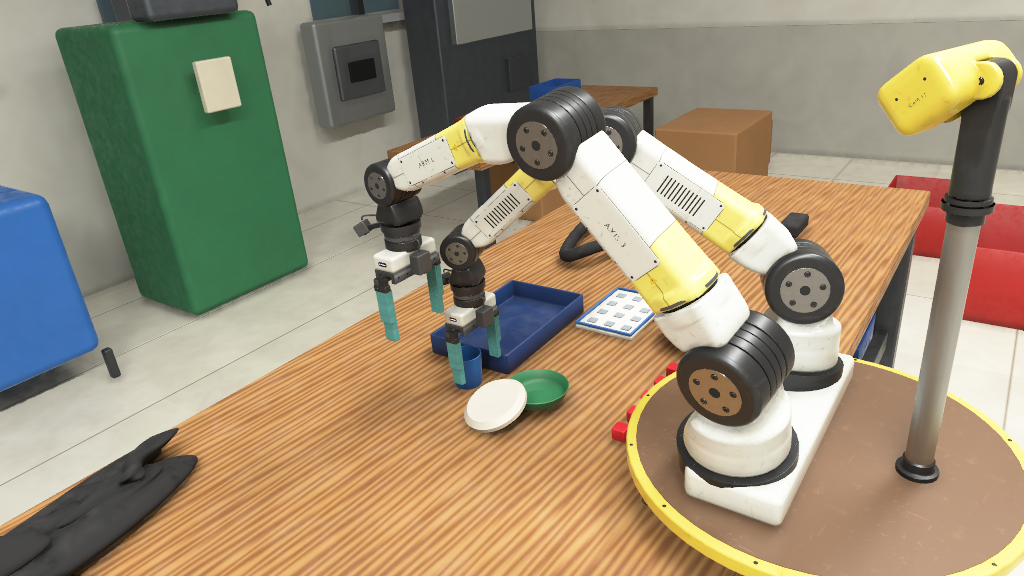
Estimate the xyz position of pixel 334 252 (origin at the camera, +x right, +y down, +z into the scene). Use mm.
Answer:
(-1155, -231, 4606)

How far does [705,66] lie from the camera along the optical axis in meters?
5.996

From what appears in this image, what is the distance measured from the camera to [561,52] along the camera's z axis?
265.10 inches

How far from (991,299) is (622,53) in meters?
4.101

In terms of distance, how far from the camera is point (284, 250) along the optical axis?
13.855 ft

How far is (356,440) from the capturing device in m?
1.366

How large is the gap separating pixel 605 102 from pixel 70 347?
3.536m

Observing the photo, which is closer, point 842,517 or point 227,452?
point 842,517

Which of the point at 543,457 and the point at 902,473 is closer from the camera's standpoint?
the point at 902,473

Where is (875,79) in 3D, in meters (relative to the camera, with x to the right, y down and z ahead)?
(2.723, -1.562, 5.300)

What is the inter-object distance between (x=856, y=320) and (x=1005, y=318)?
1969mm

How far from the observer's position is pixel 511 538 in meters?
1.100

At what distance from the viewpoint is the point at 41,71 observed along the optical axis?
3855 millimetres

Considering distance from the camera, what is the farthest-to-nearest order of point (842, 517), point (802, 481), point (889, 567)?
point (802, 481) → point (842, 517) → point (889, 567)

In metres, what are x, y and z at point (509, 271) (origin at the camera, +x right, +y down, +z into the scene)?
(-0.007, -0.048, 2.057)

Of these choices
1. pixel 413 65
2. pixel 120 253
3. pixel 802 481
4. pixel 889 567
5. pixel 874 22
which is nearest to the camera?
pixel 889 567

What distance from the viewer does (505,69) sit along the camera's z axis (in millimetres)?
6380

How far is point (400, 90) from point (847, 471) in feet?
18.313

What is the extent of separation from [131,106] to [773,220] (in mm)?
3262

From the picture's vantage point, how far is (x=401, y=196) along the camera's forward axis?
1.160 metres

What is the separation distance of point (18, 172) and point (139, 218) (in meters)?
0.752

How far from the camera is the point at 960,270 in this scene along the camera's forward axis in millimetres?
874

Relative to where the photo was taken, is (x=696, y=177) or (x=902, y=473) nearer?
(x=902, y=473)
